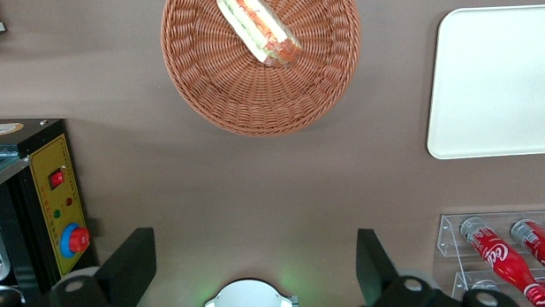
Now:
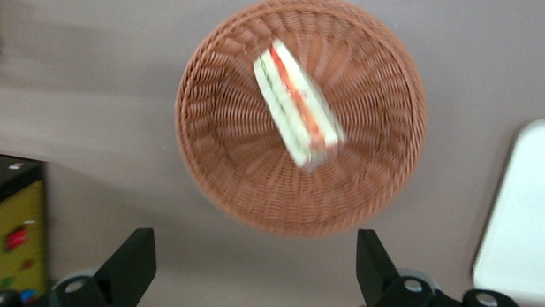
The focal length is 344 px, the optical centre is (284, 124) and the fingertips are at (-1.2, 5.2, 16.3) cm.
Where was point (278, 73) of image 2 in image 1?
[236, 1]
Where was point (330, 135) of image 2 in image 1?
[282, 36]
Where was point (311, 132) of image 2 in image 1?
[267, 35]
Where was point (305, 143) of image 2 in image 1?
[263, 44]
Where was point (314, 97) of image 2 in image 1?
[265, 11]
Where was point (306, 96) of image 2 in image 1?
[259, 11]
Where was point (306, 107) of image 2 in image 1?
[260, 18]
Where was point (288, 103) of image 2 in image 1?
[246, 20]
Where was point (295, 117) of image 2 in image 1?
[253, 28]
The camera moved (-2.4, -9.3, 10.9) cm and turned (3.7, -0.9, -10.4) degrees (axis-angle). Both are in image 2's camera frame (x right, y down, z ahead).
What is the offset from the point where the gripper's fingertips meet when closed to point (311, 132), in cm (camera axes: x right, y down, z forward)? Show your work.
Match in image 1: (267, 35)
Lens distortion: small
Corrected for the turn = (267, 35) rotated by (-3.7, 0.9, 10.4) degrees = (287, 57)
Disparity in y = 57 - 132 = -75 px
Pixels from centre = 57 - 124 = -67 px
Depth = (focal length * move down - pixels from centre * move ahead) / disparity = (344 * (-9.3) - (-67) * 10.9) / (-75) = (-3199.2 - (-730.3)) / (-75) = -2468.9 / (-75) = 32.9 cm
Right of the camera = (x - centre x) * depth / focal length = (311 - 284) * 32.9 / 344 = 2.6 cm
Down from the camera = (y - centre y) * depth / focal length = (132 - 124) * 32.9 / 344 = 0.8 cm
Offset = (right, down, depth) - fingertips = (2.6, 0.8, 32.9) - (-1.2, 5.2, 16.3) = (3.8, -4.4, 16.6) cm
Between the fingers? no
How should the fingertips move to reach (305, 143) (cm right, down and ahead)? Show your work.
Match in image 1: (263, 44)
Lens distortion: small
Corrected for the turn = (263, 44) rotated by (-3.7, 0.9, 10.4) degrees = (281, 65)
Disparity in y = 65 - 143 = -78 px
Pixels from centre = 65 - 124 = -59 px
Depth = (focal length * move down - pixels from centre * move ahead) / disparity = (344 * (-9.3) - (-59) * 10.9) / (-78) = (-3199.2 - (-643.1)) / (-78) = -2556.1 / (-78) = 32.8 cm
Right of the camera = (x - centre x) * depth / focal length = (305 - 284) * 32.8 / 344 = 2.0 cm
Down from the camera = (y - centre y) * depth / focal length = (143 - 124) * 32.8 / 344 = 1.8 cm
Offset = (right, down, depth) - fingertips = (2.0, 1.8, 32.8) - (-1.2, 5.2, 16.3) = (3.2, -3.4, 16.5) cm
Between the fingers? no
